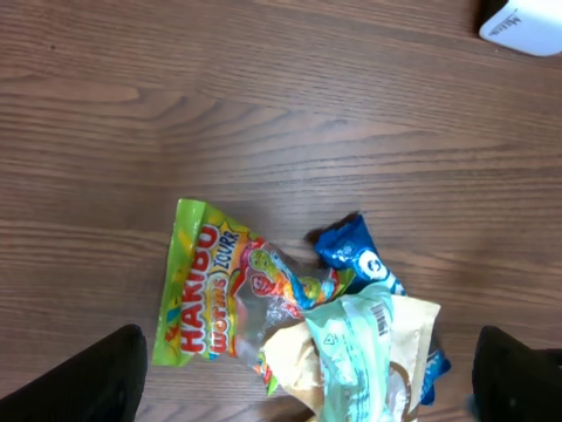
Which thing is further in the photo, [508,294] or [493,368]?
[508,294]

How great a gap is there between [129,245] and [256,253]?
0.119m

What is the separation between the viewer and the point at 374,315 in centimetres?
29.6

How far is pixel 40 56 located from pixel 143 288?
0.703 feet

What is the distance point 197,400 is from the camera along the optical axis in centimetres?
36.7

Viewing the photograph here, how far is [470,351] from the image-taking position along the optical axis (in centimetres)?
8.5

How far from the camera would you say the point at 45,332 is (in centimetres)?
34.7

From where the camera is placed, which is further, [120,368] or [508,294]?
[508,294]

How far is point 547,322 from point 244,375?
336 mm

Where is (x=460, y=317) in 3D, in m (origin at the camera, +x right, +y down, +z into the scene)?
(0.191, 0.112, 0.389)

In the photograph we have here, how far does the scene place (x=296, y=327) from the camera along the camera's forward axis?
31.3 cm

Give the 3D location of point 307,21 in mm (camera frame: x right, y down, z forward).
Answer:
(25, -174, 347)

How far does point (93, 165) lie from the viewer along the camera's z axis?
33.9 cm

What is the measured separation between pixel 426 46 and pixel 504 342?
0.351 m

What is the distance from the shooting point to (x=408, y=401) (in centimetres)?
34.0

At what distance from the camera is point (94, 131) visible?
0.337 metres

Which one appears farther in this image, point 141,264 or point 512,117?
point 512,117

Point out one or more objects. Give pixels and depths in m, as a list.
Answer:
- Haribo bag (204,292): 0.321 m
